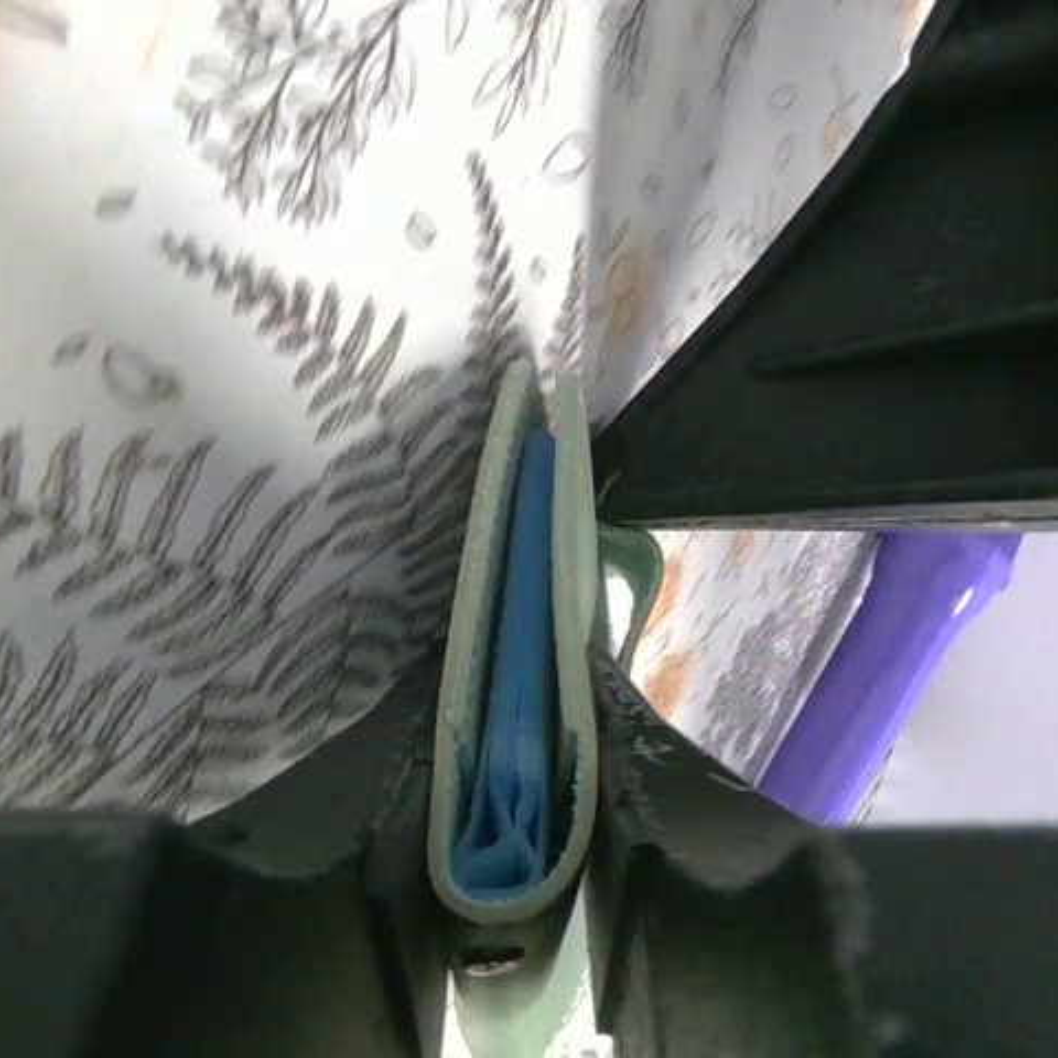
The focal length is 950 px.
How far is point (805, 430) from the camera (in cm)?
14.3
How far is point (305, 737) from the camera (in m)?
0.131
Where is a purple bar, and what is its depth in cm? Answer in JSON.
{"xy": [942, 571], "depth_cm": 34.3}
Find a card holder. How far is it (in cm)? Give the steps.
Pixel: (514, 726)
Edge pixels: (440, 698), (594, 726)
Span in pixels = √((594 - 440)² + (726 - 698)²) = 157 px
Real span ≈ 1.7 cm
Depth = focal length · real span / span in pixels = 950 · 1.7 / 157 = 10.3 cm
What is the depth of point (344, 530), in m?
0.122
